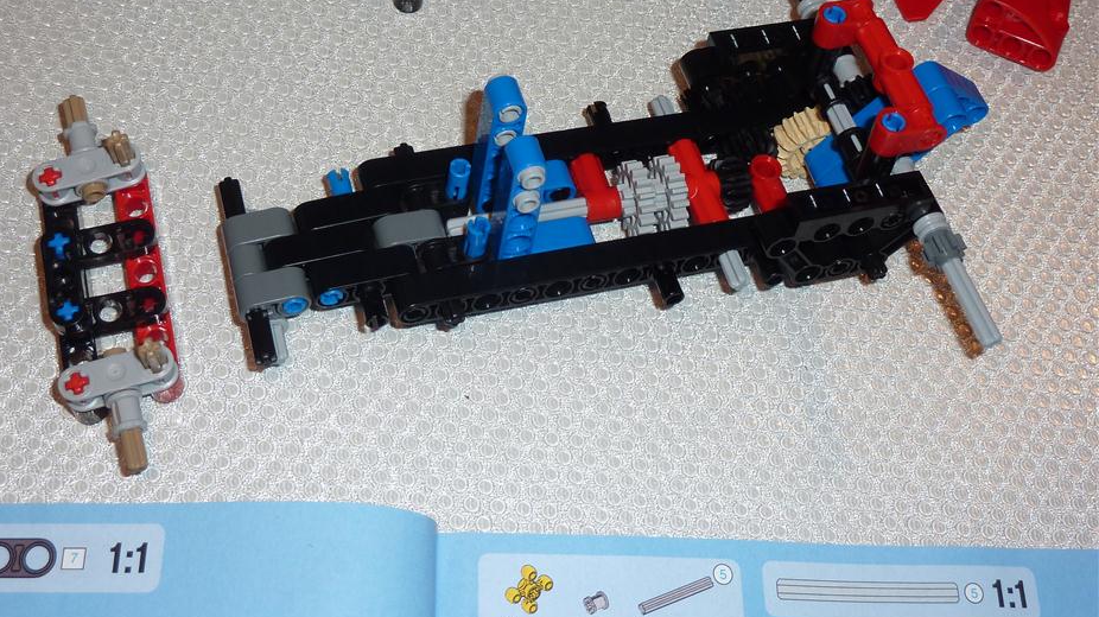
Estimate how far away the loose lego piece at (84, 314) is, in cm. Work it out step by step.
Opposite edges: (79, 96), (129, 476)
Actual span ≈ 8.1 cm
Span in pixels = √((129 − 79)² + (476 − 96)²) = 383 px
Focal length ≈ 1470 px
Depth = focal length × actual span / span in pixels = 1470 × 8.1 / 383 = 31.1 cm
